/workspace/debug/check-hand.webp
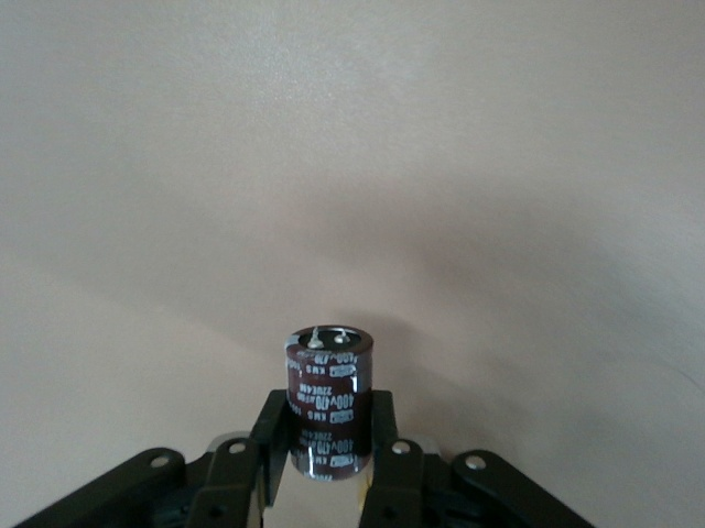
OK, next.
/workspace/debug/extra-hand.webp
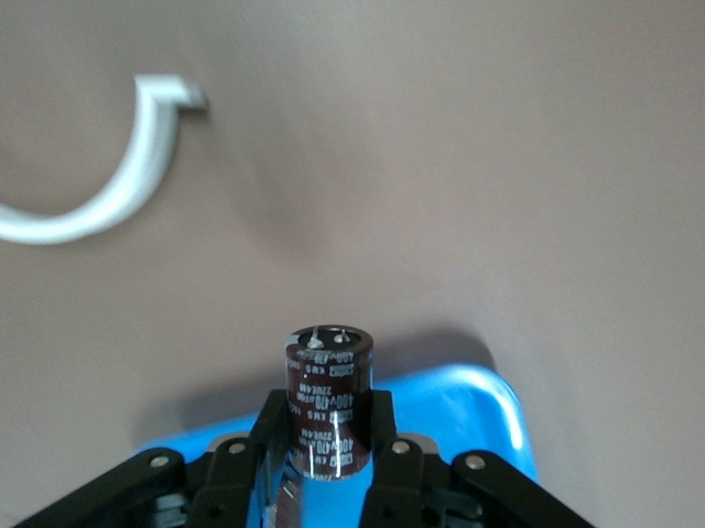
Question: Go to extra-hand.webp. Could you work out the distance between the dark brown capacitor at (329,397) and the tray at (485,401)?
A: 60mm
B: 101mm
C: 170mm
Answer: C

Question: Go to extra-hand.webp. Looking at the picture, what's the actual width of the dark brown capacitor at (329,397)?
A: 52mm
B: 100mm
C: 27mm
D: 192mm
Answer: C

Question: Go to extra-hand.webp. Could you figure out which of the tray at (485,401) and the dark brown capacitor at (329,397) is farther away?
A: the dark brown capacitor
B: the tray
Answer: B

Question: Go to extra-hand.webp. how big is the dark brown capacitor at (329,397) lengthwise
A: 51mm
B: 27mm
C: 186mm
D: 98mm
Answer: A

